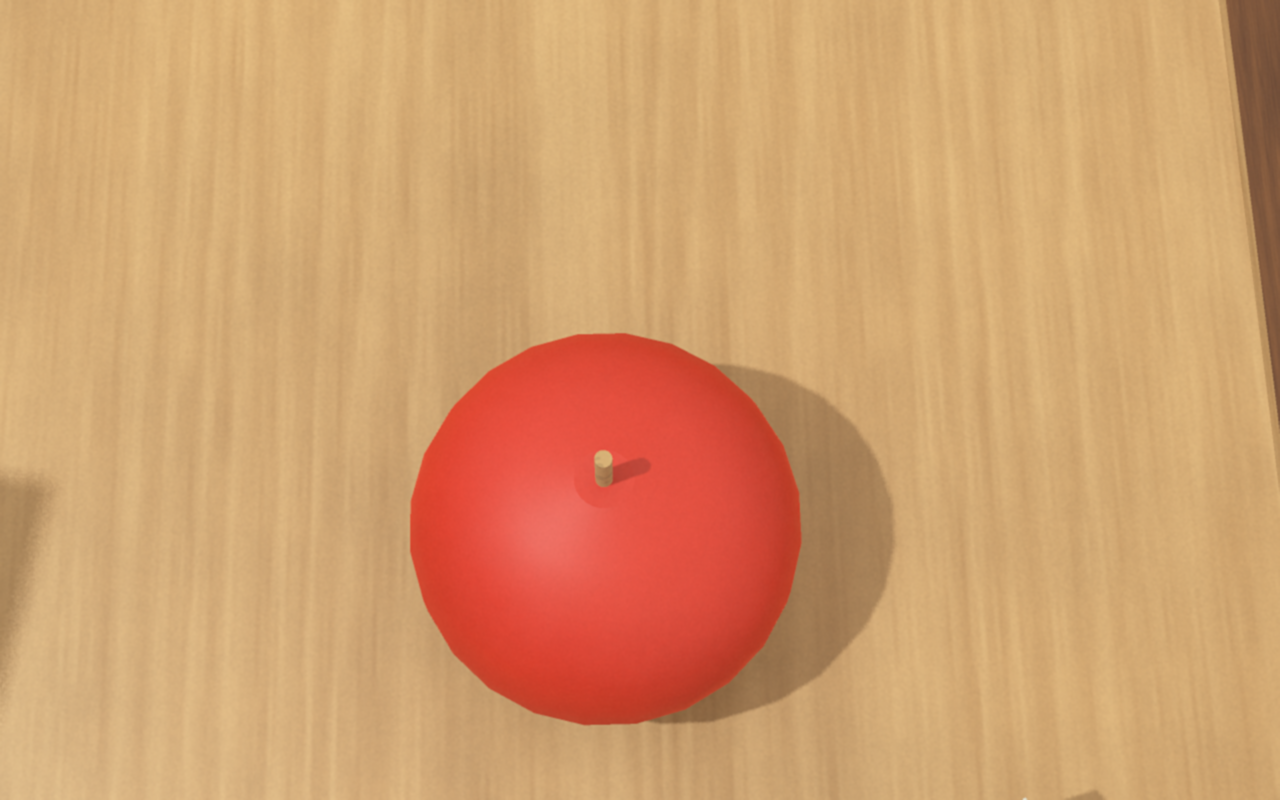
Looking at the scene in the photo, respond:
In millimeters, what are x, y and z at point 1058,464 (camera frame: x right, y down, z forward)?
(72, 11, 367)

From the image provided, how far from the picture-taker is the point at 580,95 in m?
0.388

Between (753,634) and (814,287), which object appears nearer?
(753,634)

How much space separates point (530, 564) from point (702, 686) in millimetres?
35

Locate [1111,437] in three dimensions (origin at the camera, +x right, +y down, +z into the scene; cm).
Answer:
(8.1, 0.6, 36.9)

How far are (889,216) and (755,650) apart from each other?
0.306 feet

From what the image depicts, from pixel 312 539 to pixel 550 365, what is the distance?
6.6 centimetres

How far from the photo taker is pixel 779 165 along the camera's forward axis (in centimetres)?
38.4

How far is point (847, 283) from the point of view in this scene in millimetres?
377

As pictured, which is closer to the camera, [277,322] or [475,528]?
[475,528]

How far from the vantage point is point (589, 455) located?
0.308 m

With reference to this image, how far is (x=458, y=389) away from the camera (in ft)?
1.216

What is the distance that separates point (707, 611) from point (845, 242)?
94mm

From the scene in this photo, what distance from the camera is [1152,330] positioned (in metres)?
0.375

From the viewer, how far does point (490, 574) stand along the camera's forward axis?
1.016 feet

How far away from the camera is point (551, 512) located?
30.7 centimetres

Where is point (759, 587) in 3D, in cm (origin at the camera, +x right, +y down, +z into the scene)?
(1.8, 2.8, 31.6)

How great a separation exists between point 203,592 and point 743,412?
0.101 m

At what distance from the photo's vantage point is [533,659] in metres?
0.312

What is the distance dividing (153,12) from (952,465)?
167 millimetres
